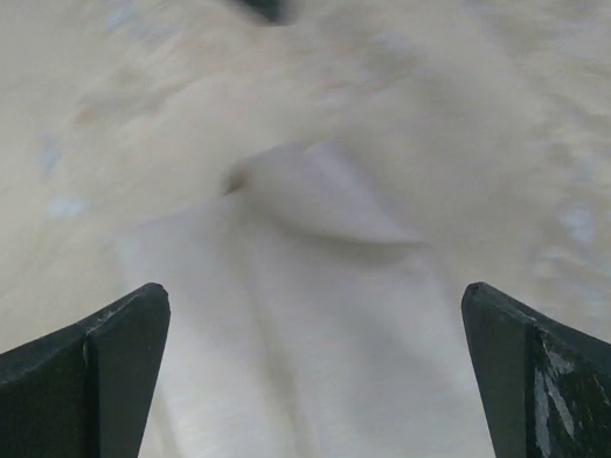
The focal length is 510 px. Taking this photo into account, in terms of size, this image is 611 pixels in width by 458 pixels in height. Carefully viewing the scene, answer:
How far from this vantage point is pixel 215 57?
1.112 feet

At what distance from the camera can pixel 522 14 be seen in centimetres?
33.7

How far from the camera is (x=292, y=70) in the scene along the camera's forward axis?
331 mm

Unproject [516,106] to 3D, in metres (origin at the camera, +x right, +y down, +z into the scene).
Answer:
(0.131, -0.075, 0.310)

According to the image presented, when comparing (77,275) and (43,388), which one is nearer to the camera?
(43,388)

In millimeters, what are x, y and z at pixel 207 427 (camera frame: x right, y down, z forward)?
(-49, 99, 252)

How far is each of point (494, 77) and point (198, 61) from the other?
192mm

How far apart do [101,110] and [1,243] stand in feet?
0.331

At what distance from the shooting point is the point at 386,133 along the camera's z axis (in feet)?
1.013

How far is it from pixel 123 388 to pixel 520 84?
29.6cm

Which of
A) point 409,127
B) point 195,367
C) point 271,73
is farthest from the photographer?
point 271,73

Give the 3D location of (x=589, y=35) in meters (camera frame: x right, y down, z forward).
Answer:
(0.186, -0.127, 0.327)

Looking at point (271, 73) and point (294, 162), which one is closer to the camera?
point (294, 162)

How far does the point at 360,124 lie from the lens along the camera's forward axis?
0.313m

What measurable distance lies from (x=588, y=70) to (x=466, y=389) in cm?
21.7

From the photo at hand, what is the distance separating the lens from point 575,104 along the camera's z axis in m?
0.308

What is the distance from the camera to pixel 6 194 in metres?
0.310

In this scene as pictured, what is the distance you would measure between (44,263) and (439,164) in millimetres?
235

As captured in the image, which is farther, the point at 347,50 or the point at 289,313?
the point at 347,50

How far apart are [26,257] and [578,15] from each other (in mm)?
380

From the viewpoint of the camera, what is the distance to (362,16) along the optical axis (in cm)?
34.4

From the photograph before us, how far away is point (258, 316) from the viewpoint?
27.1 centimetres

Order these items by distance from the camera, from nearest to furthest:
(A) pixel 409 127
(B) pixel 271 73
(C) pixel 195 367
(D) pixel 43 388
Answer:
(D) pixel 43 388
(C) pixel 195 367
(A) pixel 409 127
(B) pixel 271 73
